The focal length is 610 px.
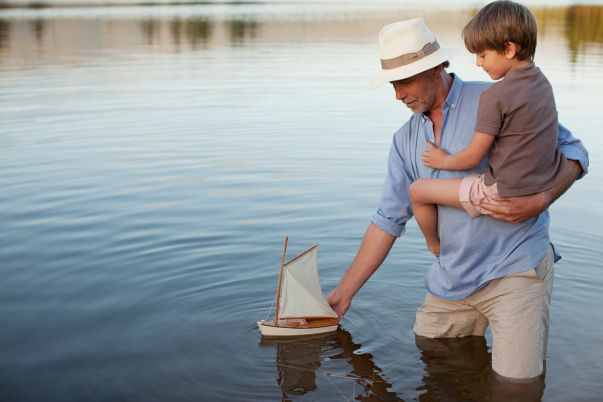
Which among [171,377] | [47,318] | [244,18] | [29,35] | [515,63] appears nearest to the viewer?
[515,63]

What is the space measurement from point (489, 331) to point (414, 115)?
6.44 ft

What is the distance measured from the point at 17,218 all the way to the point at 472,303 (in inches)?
228

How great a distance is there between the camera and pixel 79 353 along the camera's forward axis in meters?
4.57

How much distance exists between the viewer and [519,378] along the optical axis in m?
3.70

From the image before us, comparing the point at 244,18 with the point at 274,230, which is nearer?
the point at 274,230

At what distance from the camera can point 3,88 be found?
17078 mm

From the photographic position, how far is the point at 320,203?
316 inches

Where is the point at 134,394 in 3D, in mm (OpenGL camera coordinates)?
(-1118, -1292, -4059)

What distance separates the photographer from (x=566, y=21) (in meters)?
41.9

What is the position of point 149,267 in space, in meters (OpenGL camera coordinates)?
(-1.54, -0.67, -6.14)

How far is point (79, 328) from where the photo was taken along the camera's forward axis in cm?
497

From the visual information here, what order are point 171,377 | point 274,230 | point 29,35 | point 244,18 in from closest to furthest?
point 171,377, point 274,230, point 29,35, point 244,18

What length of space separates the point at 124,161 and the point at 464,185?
745cm

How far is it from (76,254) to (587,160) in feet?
16.3

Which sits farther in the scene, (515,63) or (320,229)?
(320,229)

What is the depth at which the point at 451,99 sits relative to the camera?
3.80m

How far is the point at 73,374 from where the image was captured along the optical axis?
4.29 meters

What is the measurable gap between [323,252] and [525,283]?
3115 millimetres

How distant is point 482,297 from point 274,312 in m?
1.96

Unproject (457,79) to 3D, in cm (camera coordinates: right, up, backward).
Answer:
(99, 77, -385)

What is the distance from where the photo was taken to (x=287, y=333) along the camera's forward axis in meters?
4.63

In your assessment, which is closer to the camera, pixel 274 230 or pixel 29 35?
pixel 274 230
